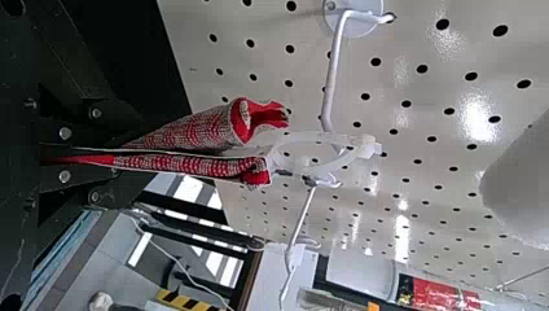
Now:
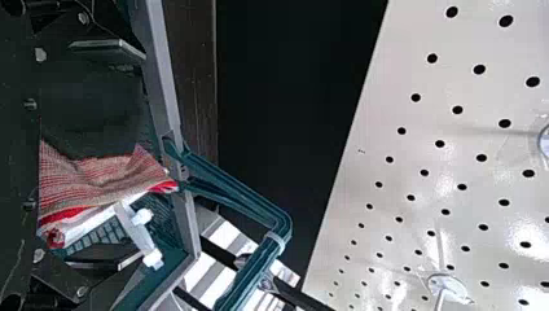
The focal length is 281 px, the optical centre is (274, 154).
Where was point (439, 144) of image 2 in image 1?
[250, 44]
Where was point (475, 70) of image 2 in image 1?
out of view
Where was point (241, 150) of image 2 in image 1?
[132, 93]
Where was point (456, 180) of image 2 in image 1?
[281, 78]
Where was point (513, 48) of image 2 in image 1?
out of view
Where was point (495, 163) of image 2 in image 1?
[303, 52]
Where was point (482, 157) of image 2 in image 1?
[290, 48]
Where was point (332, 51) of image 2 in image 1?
out of view
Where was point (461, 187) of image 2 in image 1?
[288, 83]
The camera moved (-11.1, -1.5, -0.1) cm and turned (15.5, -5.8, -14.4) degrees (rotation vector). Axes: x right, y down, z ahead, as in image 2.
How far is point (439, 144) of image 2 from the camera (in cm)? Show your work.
Match in image 1: (250, 44)
Lens distortion: small
Without the rotation = (250, 44) rotated by (-15.5, 5.8, 14.4) degrees = (296, 126)
Parallax in x = 296 − 439 = -143 px
Pixels from centre = 296 − 274 = 22 px
Depth = (focal length × move right − pixels from centre × move ahead) / parallax = (281 × (-11.1) − 22 × (-0.1)) / (-143) = (-3119.1 − (-2.2)) / (-143) = -3116.9 / (-143) = 21.8 cm
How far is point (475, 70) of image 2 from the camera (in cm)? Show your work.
Match in image 1: out of view, so can't triangulate
Depth by eye ≈ 18.3 cm
